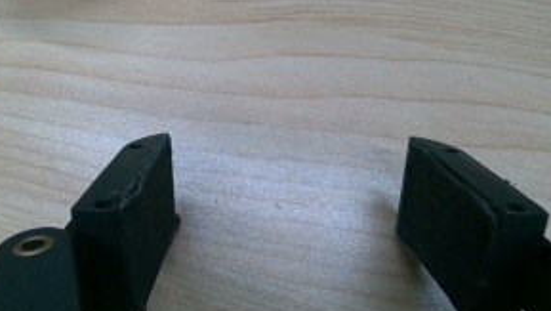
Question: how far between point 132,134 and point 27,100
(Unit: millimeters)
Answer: That's roughly 36 mm.

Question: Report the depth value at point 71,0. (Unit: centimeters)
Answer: Close to 14.1 cm.

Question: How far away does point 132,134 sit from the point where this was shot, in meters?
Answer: It's roughly 0.117 m from the lens.

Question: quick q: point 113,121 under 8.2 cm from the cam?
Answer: No.

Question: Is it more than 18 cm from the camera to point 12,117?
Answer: No.

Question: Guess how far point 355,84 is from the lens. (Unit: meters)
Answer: Estimated at 0.130 m.

